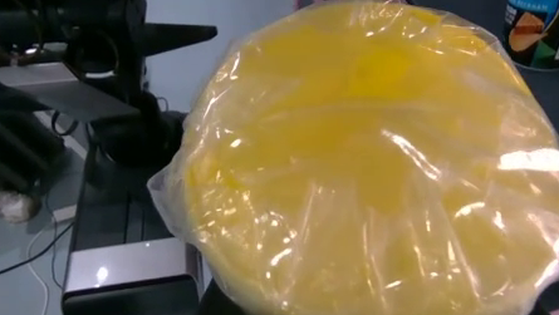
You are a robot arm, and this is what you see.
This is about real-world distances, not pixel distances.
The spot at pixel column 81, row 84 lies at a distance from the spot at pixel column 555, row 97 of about 42.7cm.
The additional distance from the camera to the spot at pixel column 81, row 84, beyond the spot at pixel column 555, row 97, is 14.1cm.
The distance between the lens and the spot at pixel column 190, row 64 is 199.9cm.
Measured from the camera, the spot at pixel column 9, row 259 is 157.8cm away.
